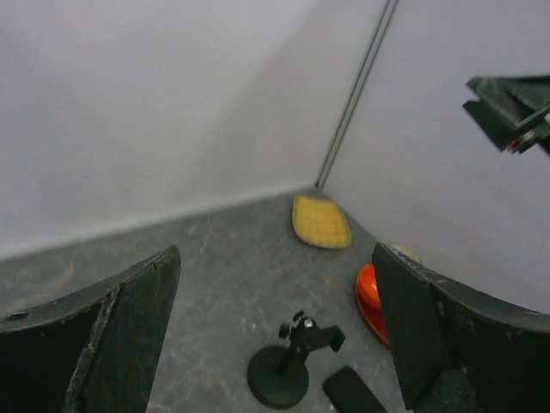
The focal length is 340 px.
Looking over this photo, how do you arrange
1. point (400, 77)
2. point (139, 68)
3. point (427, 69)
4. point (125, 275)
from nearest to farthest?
point (125, 275), point (139, 68), point (427, 69), point (400, 77)

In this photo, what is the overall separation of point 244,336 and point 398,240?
0.565 metres

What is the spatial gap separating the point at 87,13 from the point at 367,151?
0.772 meters

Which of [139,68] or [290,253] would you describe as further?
[290,253]

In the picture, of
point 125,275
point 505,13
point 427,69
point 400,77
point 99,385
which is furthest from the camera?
point 400,77

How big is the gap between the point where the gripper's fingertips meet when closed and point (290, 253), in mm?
730

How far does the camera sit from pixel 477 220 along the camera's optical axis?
2.667ft

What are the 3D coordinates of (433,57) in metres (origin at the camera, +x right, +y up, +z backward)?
(0.377, 0.369, -0.819)

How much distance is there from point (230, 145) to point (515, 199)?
26.66 inches

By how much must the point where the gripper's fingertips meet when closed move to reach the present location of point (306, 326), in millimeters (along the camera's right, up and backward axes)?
(41, -157, -350)

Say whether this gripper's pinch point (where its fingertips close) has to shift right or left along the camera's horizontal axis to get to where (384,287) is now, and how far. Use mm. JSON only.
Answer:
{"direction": "right", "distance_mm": 42}

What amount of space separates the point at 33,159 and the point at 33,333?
684 mm

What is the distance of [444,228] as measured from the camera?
880mm

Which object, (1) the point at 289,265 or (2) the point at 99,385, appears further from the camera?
(1) the point at 289,265

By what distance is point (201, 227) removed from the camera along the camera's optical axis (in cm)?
86.0

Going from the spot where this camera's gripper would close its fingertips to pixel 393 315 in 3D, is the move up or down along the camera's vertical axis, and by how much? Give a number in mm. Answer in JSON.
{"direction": "down", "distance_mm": 20}

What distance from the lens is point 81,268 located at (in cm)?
67.7

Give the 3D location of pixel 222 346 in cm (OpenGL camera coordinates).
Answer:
(-10.8, -25.8, -62.7)

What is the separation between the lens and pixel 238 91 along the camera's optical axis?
78.2 cm

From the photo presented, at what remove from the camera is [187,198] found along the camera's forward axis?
88.6cm

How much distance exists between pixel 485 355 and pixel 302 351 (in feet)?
1.418

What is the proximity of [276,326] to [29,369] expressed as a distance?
0.667 metres

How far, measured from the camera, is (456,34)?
767 mm

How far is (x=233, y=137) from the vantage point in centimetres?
85.6

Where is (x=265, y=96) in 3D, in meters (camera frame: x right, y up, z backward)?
(-0.037, 0.277, -0.840)

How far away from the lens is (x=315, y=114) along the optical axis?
98.9 centimetres

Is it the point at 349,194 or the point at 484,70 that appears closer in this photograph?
the point at 484,70
